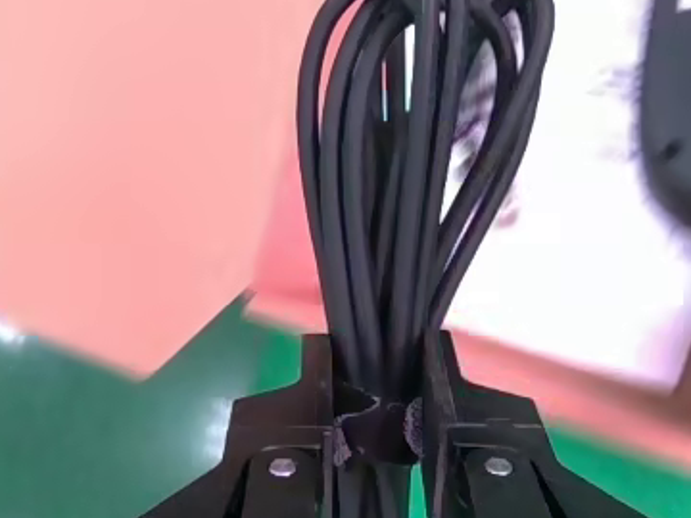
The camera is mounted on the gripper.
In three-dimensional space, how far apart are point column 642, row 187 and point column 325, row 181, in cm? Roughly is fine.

Estimated: 16 cm.

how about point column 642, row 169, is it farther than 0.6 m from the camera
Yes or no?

no

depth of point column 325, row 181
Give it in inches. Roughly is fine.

Around 6 in.

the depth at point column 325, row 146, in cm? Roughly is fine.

Depth: 16 cm.

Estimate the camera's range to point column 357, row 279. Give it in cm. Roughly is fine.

The depth is 16 cm.

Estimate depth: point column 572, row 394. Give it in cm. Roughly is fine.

About 28 cm from the camera.

